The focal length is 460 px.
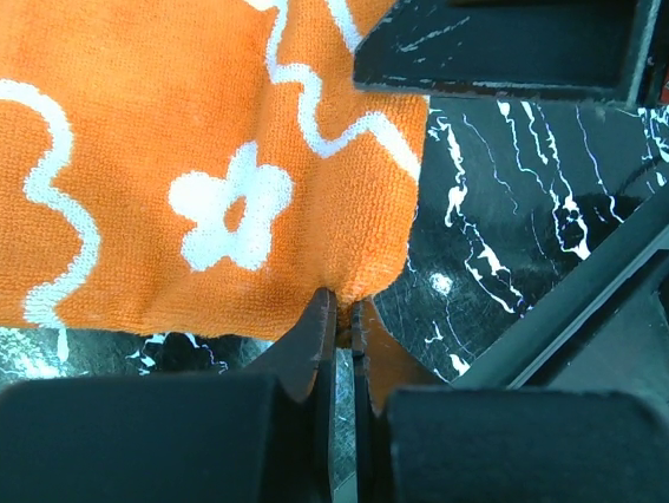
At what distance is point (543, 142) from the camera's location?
250mm

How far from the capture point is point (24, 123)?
0.146 metres

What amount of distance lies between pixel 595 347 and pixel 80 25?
0.978ft

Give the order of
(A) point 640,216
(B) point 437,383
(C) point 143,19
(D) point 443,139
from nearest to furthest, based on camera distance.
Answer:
(B) point 437,383 < (C) point 143,19 < (D) point 443,139 < (A) point 640,216

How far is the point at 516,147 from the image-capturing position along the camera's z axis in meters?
0.242

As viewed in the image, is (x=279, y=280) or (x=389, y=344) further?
(x=279, y=280)

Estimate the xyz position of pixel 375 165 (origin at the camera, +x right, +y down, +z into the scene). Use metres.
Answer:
(0.012, -0.025, 0.135)

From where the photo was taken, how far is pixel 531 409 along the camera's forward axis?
0.032 m

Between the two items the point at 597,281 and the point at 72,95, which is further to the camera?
the point at 597,281

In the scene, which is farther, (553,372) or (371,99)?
(553,372)

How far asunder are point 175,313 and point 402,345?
0.093 metres

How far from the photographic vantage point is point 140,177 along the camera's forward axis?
0.523ft

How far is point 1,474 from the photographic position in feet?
0.101

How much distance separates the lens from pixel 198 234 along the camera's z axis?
0.165 m

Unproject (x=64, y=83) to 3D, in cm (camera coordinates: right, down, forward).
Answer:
(-8.7, -5.4, 15.0)

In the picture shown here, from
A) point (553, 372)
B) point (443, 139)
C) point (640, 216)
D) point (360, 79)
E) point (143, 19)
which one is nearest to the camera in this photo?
point (360, 79)

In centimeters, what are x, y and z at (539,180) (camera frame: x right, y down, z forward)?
(11.4, -4.0, 24.9)

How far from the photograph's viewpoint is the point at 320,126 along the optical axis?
0.154 m

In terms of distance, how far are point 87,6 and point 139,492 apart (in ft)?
0.553

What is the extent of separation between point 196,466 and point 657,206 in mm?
341

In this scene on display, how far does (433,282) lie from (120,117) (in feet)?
0.498

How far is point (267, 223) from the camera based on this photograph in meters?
0.160

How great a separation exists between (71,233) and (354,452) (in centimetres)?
14.8
